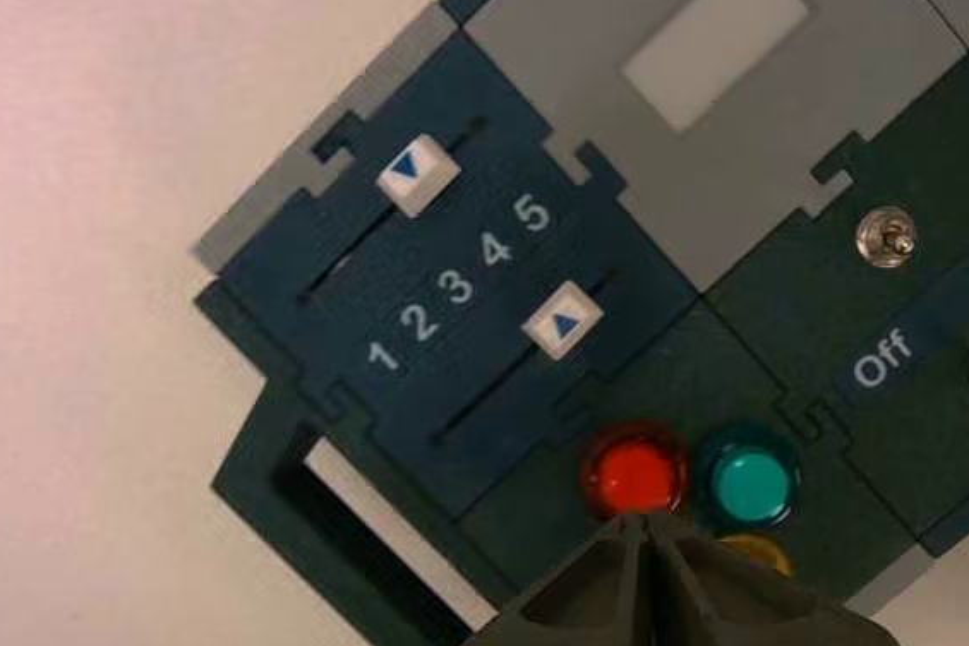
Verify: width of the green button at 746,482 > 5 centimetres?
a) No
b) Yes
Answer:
a
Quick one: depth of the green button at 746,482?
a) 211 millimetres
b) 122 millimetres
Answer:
a
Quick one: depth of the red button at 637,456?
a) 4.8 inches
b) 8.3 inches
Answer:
b
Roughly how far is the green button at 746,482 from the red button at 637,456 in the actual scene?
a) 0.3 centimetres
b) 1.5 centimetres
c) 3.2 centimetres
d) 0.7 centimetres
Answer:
c
